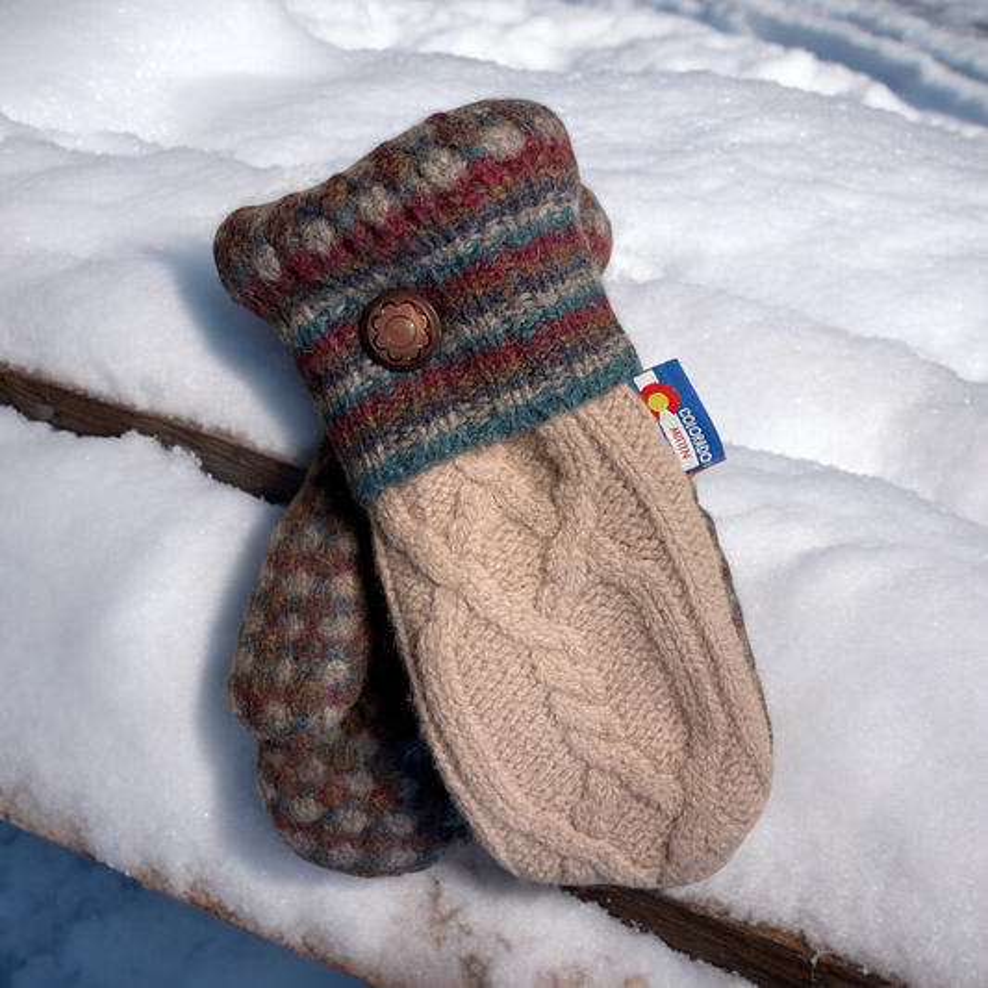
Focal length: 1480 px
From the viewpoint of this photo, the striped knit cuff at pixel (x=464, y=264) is 47 cm away.
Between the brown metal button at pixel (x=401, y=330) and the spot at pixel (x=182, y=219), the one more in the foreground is the brown metal button at pixel (x=401, y=330).
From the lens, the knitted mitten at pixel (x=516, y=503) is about 49 cm away.
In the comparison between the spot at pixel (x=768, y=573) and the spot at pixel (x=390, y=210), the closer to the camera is the spot at pixel (x=390, y=210).
